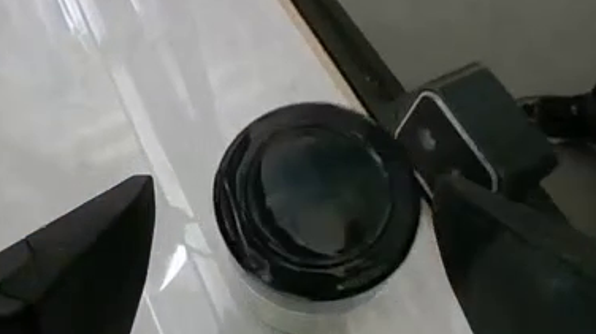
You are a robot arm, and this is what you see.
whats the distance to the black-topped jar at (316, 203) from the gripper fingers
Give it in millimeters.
5 mm.
